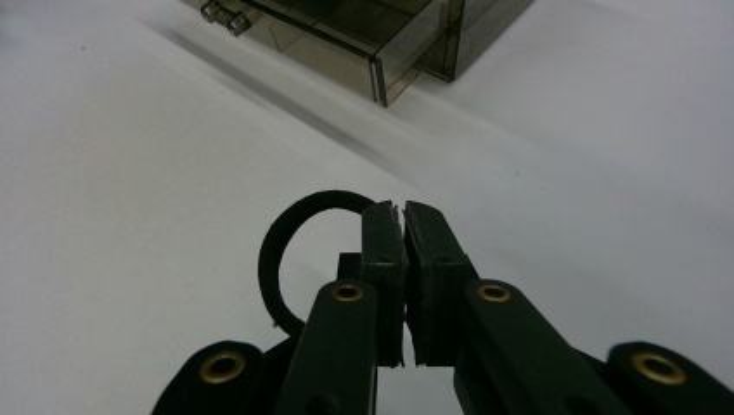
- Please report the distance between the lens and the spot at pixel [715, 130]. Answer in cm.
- around 20 centimeters
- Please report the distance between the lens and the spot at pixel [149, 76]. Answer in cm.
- around 27 centimeters
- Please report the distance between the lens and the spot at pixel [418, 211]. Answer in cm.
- around 10 centimeters
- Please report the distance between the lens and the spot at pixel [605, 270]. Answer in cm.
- around 17 centimeters
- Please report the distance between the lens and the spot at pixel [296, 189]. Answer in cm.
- around 21 centimeters
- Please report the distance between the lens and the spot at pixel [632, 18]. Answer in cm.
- around 26 centimeters
